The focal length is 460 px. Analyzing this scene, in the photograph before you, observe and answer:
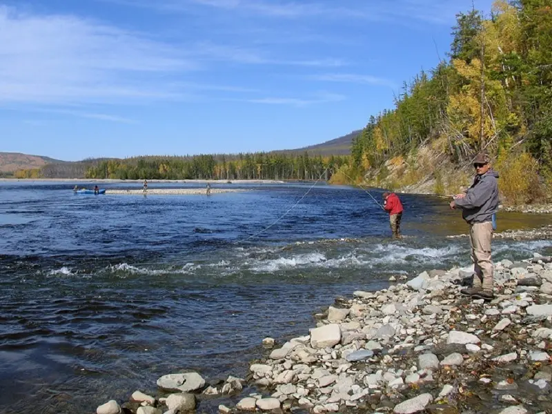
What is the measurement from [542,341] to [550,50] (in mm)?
40161

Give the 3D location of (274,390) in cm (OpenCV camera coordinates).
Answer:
(-2, 245, 618)

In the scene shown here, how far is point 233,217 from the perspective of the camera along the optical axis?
3456 cm

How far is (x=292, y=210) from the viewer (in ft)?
133

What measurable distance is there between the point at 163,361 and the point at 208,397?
1.67 metres

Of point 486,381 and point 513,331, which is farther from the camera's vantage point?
point 513,331

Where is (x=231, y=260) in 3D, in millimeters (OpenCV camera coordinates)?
(-1569, 1885, 16391)

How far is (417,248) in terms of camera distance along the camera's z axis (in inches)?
717

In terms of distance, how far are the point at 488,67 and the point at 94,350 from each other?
4896 centimetres

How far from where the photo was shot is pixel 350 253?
1723 cm

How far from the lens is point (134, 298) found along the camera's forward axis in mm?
11492

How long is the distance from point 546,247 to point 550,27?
2919 centimetres

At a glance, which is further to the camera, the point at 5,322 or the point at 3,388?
the point at 5,322

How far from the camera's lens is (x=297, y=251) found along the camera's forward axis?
17969 millimetres

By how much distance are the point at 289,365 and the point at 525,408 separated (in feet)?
10.4

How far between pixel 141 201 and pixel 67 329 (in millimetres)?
50878

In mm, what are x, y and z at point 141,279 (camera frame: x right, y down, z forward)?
(-3922, 2116, 13516)

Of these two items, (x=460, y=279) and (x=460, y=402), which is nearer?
(x=460, y=402)

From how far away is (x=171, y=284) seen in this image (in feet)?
42.3

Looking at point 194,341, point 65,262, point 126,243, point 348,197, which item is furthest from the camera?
point 348,197

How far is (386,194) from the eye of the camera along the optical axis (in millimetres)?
21406

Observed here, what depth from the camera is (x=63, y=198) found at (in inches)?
2606

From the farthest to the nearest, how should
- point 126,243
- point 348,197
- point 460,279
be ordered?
point 348,197, point 126,243, point 460,279
